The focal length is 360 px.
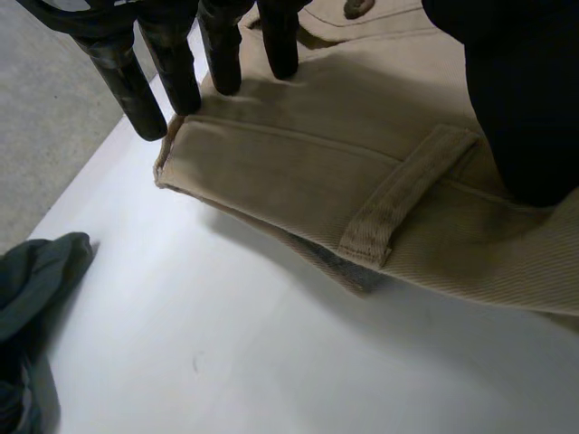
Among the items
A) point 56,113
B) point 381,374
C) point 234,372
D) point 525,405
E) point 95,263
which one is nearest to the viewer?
point 525,405

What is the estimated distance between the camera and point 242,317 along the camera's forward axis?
166 millimetres

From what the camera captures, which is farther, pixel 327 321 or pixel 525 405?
pixel 327 321

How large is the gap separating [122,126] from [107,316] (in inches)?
15.40

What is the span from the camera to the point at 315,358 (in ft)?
0.436

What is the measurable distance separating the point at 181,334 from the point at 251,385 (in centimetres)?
6.0

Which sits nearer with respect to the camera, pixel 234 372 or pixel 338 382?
pixel 338 382

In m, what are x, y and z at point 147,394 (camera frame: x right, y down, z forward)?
(-0.072, 0.088, 0.178)

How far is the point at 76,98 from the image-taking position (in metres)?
0.542

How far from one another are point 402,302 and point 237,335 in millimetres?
77

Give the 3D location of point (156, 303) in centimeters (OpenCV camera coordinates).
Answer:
(-8.1, 5.1, 21.4)

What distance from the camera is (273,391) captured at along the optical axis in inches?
5.36

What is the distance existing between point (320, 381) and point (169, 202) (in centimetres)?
19.5

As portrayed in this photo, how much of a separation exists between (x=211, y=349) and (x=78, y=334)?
146mm

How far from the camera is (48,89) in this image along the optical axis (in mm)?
519

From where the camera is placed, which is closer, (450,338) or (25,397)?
(450,338)

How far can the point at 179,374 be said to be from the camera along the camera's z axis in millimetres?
171

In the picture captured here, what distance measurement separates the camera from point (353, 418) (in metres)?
0.114

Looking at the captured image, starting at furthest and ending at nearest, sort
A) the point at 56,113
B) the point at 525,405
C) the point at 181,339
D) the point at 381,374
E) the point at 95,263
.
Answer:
the point at 56,113 > the point at 95,263 > the point at 181,339 > the point at 381,374 > the point at 525,405

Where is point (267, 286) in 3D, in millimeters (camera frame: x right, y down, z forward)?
(-11, 31, 167)

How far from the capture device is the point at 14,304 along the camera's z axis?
0.284 meters

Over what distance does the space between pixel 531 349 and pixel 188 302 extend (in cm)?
15.8

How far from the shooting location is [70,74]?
0.529 m
